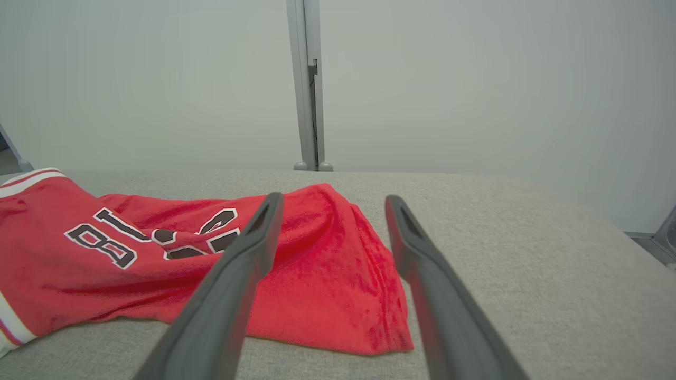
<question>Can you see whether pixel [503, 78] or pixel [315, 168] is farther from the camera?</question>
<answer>pixel [315, 168]</answer>
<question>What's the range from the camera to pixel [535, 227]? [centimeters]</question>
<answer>27.5</answer>
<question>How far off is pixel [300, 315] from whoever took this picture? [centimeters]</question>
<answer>18.6</answer>
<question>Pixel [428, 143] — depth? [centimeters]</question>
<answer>64.8</answer>
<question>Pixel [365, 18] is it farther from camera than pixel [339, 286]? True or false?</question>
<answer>True.</answer>
